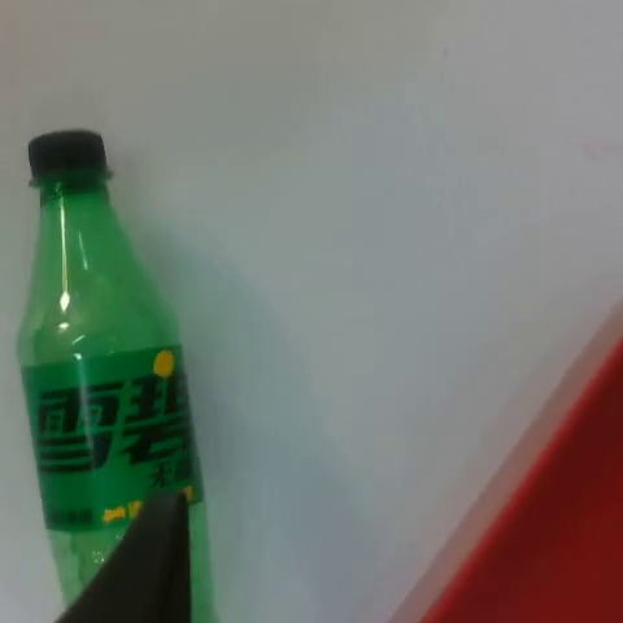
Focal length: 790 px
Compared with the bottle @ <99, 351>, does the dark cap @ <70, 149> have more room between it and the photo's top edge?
no
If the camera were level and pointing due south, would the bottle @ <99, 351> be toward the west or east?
east
